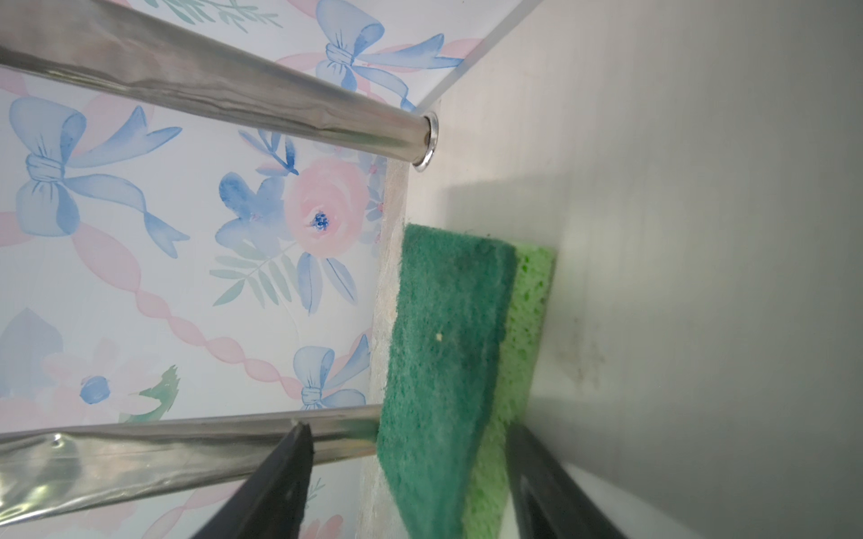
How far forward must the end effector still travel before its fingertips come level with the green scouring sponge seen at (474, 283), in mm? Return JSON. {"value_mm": 20}
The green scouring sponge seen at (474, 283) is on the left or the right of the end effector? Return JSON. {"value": "right"}
